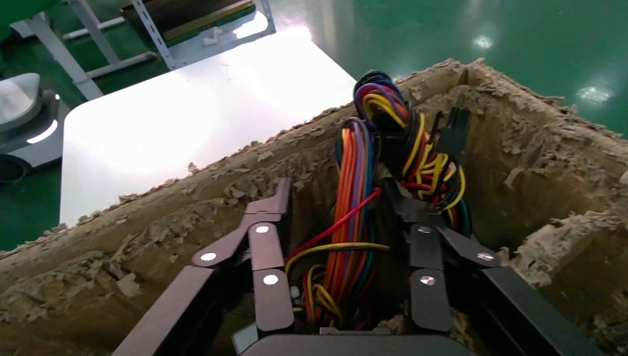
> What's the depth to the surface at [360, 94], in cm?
15.5 centimeters.
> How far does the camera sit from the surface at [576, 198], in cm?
15.3 centimeters.
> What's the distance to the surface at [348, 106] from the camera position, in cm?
17.6 centimeters.
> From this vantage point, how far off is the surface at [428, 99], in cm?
19.0 centimeters.
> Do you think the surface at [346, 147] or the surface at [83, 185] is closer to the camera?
The surface at [346, 147].
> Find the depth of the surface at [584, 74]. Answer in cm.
146.2 centimeters.
